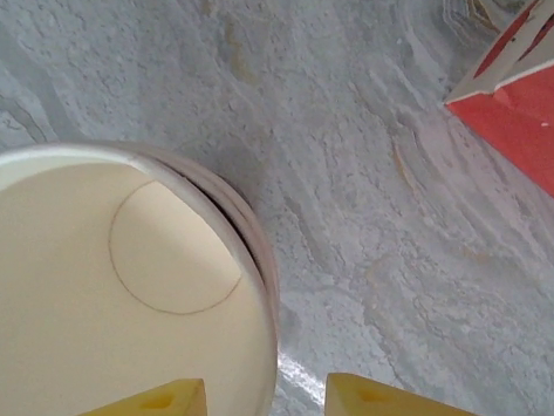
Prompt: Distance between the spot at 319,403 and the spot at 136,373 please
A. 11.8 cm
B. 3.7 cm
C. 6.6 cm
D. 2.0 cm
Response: A

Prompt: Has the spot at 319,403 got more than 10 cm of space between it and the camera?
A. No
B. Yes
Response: B

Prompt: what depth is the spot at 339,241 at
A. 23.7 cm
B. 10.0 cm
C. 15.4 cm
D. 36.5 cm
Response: A

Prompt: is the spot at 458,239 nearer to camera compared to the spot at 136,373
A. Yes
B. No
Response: B

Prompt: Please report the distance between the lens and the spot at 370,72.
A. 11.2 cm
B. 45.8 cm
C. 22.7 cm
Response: C

